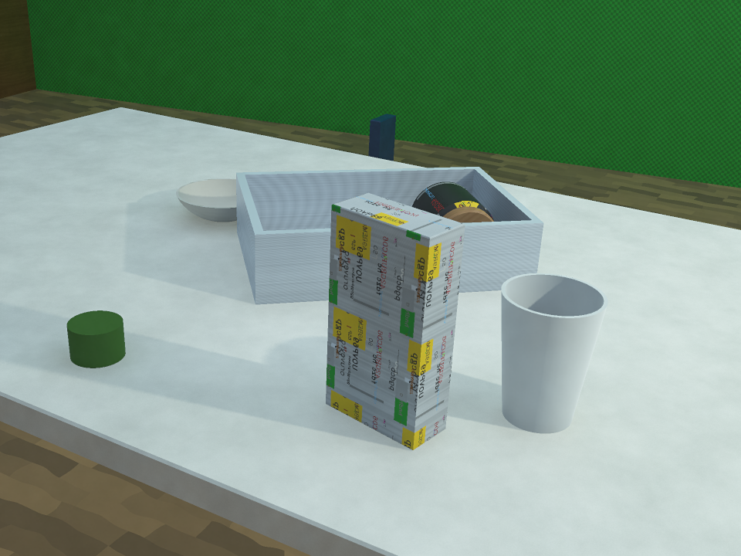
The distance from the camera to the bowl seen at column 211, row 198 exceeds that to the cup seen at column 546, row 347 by 484mm.
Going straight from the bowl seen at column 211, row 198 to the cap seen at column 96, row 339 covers 425mm.
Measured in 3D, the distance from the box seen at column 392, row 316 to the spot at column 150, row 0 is 4085mm.
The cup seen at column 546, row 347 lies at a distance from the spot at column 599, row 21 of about 3284mm.
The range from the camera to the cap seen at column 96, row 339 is 734mm.
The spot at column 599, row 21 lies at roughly 3623mm from the camera.
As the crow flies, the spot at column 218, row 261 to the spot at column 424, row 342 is 407mm.
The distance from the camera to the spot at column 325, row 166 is 1314mm.
